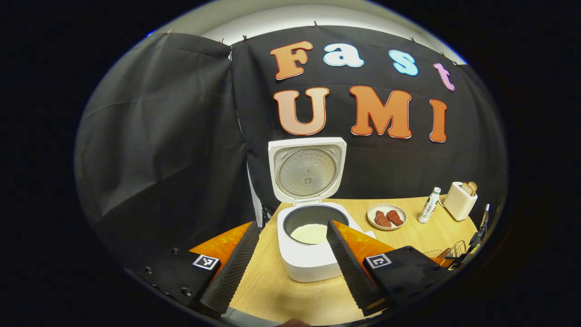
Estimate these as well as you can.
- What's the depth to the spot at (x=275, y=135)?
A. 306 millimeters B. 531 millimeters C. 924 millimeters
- C
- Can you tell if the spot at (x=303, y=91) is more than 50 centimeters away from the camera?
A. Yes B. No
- A
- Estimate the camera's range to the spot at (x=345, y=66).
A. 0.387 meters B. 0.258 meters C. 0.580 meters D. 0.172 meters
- C
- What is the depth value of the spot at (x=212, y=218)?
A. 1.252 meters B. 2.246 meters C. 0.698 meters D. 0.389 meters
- C
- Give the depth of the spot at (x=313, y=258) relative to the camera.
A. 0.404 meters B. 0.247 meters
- B
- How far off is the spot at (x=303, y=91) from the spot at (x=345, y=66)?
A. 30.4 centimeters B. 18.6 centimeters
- A
